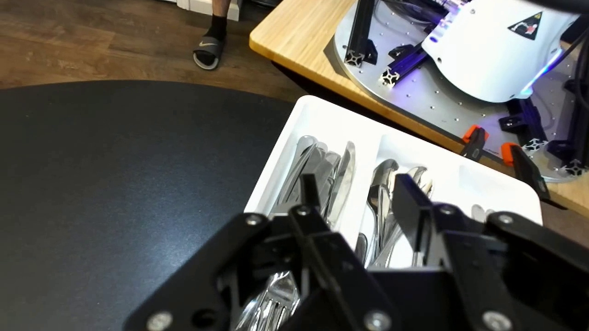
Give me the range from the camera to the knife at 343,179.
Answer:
14.2 in
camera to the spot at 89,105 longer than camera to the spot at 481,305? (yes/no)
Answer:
Yes
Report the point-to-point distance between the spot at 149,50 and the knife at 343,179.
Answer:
53.7 in
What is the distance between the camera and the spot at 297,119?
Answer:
14.1 in
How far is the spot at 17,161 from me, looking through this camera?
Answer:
12.3 in
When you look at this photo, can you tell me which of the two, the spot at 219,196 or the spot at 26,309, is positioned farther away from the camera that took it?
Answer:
The spot at 219,196
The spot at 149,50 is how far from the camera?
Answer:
56.5 in
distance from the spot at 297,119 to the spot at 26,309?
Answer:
10.9 in
